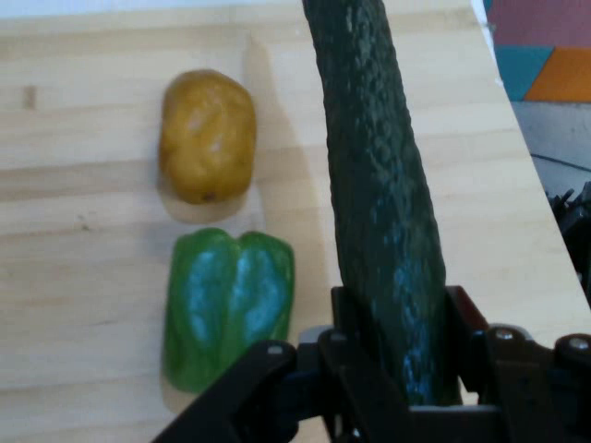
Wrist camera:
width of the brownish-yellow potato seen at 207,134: 0.057 m.
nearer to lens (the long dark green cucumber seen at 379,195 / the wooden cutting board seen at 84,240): The long dark green cucumber.
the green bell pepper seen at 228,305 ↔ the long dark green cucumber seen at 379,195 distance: 0.117 m.
